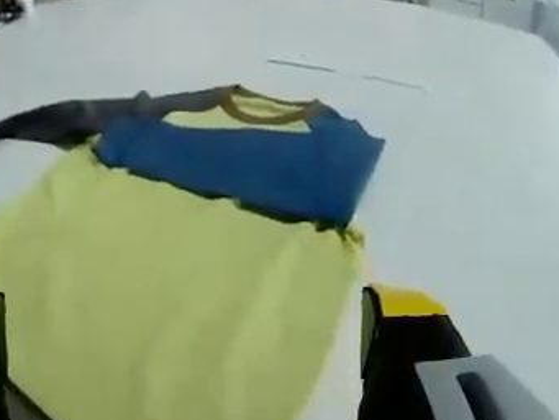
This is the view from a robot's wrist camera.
nearest to cam (the point at [149, 73]|the point at [82, 394]): the point at [82, 394]
depth at the point at [249, 245]: 29.2cm
the point at [161, 136] depth from viewpoint: 39.0cm
camera range gap the point at [307, 46] over the point at [66, 356]: 40.5cm
